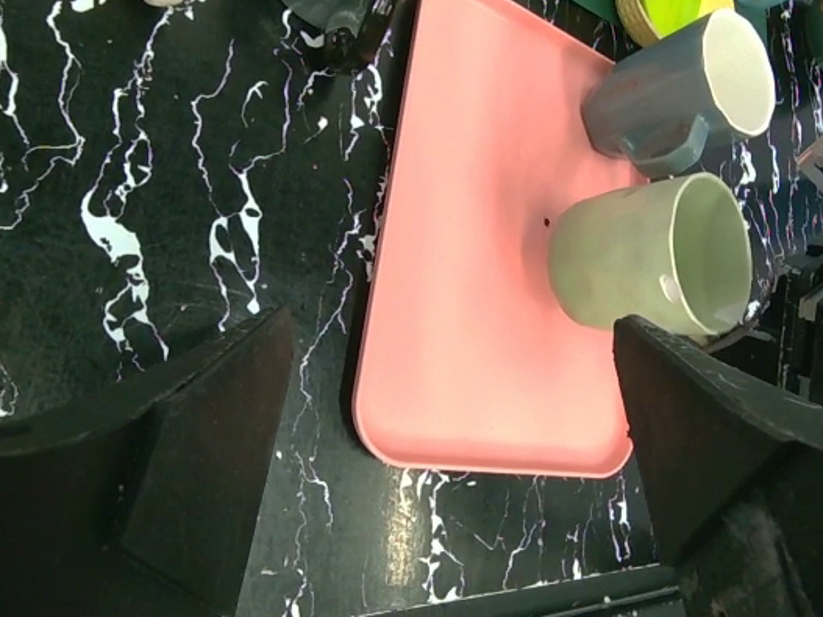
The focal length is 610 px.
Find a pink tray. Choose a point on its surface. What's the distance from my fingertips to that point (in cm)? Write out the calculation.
Where the fingertips would meet: at (456, 327), depth ≈ 14.9 cm
Pink tray: at (481, 378), depth ≈ 37.3 cm
Ahead = object depth − fingertip depth = 37.3 − 14.9 = 22.4 cm
Right of the fingertips ≈ 1.2 cm
Down from the fingertips ≈ 6.1 cm
Straight-line distance = √(ahead² + right² + down²) = √(22.4² + 1.2² + 6.1²) = 23.2 cm
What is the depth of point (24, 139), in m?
0.255
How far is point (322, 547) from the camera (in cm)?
30.5
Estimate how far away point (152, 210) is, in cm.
28.0
